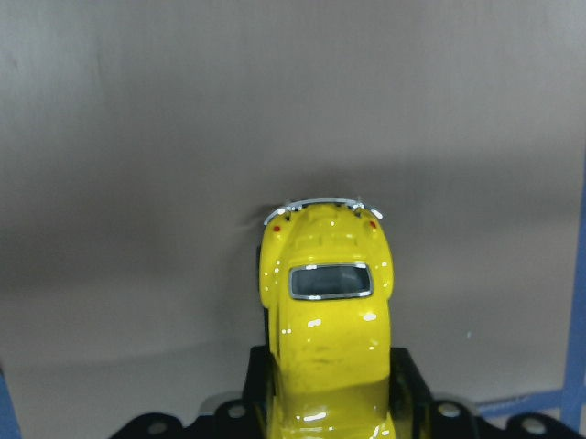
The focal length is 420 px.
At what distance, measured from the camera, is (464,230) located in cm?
16.7

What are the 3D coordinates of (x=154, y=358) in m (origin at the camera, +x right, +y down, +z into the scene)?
(-0.057, 0.056, 0.169)

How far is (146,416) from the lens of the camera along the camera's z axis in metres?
0.109

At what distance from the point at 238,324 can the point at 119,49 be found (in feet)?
0.355

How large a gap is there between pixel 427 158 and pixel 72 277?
14.0 cm

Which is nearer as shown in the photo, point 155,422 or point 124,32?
point 155,422

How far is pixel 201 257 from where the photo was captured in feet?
0.526

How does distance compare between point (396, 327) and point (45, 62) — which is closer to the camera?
point (45, 62)

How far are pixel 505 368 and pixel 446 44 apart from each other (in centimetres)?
13.9

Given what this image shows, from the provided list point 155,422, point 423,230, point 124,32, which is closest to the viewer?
point 155,422

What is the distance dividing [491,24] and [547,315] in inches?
4.84

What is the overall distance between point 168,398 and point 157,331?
3.0 cm

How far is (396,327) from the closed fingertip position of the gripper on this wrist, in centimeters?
3.5

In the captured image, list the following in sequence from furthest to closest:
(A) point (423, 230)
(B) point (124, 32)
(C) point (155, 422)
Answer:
(A) point (423, 230) → (B) point (124, 32) → (C) point (155, 422)

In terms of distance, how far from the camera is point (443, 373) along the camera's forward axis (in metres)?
0.182

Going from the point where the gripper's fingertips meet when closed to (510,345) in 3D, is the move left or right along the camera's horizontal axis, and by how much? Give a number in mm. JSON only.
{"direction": "right", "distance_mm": 81}

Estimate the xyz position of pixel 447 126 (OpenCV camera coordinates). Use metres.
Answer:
(0.055, -0.034, 0.156)

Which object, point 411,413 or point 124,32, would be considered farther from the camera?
point 124,32

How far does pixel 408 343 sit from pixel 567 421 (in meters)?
0.093

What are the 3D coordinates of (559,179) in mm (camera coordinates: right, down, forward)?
(105, -16, 168)

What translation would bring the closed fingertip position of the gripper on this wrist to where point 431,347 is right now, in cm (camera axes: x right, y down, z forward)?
(4.5, -0.4, 1.8)

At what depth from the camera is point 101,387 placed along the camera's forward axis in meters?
0.170

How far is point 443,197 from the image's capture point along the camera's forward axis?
163mm

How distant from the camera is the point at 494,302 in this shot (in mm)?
177

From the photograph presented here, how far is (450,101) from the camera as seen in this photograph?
0.154 meters

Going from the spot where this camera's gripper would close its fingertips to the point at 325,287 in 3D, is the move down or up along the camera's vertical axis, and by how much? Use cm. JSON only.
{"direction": "up", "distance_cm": 3.6}

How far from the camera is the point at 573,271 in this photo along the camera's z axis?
0.180 m
